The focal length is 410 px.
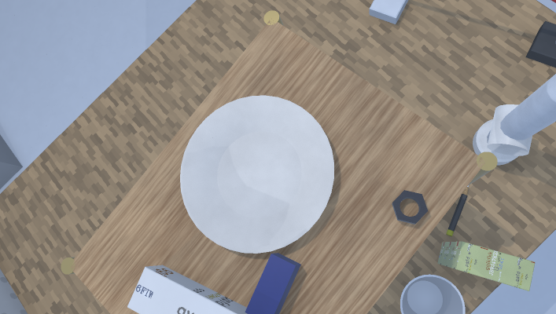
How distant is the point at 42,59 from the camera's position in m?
1.994

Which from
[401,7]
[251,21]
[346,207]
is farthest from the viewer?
[251,21]

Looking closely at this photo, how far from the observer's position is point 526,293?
131.6 cm

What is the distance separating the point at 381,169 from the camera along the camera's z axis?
1.510ft

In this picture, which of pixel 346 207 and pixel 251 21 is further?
pixel 251 21

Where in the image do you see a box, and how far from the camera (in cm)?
(487, 264), 52.3 cm

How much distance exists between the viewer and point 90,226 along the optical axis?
87.0 cm

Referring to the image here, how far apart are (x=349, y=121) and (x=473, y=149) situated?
35.6 centimetres

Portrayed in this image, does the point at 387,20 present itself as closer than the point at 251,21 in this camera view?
Yes

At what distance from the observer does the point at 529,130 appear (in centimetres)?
54.7

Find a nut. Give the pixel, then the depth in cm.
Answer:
(417, 199), 42.8 cm

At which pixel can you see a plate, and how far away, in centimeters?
(257, 174), 48.9 centimeters

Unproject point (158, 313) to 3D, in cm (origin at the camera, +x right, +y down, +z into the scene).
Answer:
(-12.9, 17.0, 44.5)

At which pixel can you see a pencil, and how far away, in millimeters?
[458, 212], 697 millimeters

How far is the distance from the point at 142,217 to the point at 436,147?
1.193 ft

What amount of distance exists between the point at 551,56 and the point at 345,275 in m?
0.561

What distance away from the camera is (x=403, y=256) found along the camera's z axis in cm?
43.6

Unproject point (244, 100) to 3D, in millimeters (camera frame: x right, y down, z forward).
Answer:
(-41, -68, 494)

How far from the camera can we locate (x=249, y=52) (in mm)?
531

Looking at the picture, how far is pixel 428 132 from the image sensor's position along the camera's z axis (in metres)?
0.456

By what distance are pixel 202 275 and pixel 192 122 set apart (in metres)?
0.192
